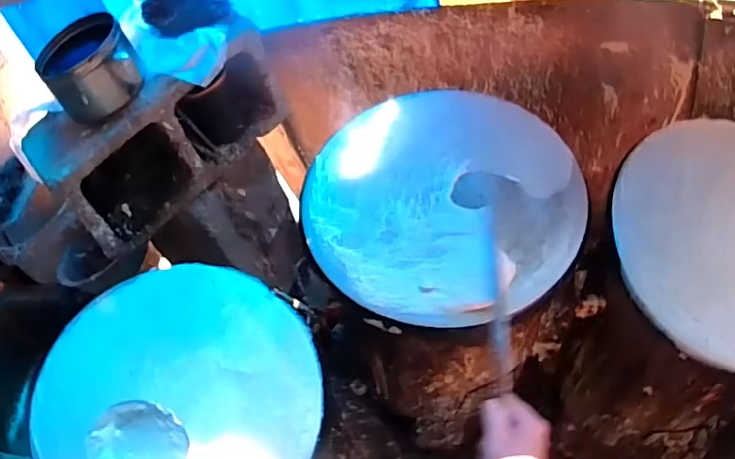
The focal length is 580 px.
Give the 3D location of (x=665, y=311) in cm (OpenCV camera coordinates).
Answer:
(35.5, 9.8, 60.9)

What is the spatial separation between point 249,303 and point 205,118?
1.113 feet

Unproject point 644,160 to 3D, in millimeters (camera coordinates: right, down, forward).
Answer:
(371, -86, 698)

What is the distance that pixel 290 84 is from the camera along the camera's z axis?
43.14 inches

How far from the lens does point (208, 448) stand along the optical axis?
572 mm

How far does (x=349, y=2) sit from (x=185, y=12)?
297mm

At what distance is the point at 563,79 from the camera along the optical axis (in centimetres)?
100.3

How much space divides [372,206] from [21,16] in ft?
2.893

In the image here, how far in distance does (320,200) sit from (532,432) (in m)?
0.411

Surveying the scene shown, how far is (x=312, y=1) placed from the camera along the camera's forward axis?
954 millimetres

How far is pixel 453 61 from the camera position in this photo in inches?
39.63

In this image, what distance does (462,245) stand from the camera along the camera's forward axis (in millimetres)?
688

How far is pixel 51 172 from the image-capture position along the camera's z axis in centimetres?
69.3

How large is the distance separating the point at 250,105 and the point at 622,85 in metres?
0.686

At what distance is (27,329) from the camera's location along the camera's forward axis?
1.146 m

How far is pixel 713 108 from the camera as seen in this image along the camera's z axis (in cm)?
95.7

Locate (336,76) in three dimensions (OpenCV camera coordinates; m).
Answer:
(-0.056, -0.290, 1.065)
